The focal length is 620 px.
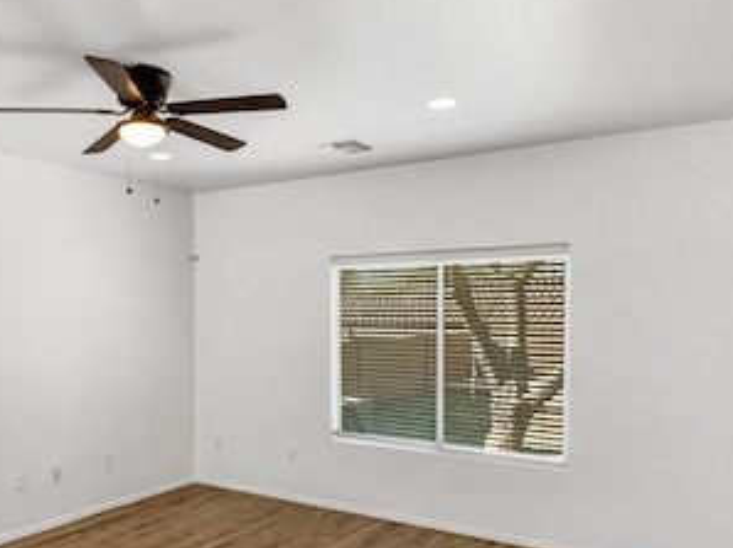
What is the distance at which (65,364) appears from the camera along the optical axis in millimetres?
4522

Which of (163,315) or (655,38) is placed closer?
(655,38)

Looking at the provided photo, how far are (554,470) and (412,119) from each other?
255 cm

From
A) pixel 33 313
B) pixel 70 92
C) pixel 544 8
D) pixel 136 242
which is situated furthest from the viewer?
pixel 136 242

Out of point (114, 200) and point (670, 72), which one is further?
point (114, 200)

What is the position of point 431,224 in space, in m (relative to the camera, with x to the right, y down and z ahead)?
(0.44, -0.34, 4.90)

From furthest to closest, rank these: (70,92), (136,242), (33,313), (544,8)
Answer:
(136,242)
(33,313)
(70,92)
(544,8)

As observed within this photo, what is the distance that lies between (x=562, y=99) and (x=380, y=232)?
6.06 feet

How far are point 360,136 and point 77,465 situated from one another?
3344 millimetres

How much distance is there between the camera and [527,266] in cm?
466

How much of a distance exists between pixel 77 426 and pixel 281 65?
3.35m

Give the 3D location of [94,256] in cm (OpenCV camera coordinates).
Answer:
(-229, -13, 486)

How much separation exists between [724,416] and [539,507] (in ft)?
4.15

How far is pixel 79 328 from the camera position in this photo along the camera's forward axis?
4.68m

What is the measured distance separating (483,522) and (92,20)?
403cm

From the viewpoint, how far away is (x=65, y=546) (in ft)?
12.8

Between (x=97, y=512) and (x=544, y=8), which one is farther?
(x=97, y=512)

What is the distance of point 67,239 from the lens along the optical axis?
4631 millimetres

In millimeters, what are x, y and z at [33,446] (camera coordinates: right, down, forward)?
(-2537, 1308, 4217)

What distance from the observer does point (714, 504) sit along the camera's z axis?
3940 millimetres

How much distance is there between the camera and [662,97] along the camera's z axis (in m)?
3.67

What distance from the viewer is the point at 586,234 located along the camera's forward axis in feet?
14.5

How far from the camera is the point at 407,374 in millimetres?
5044
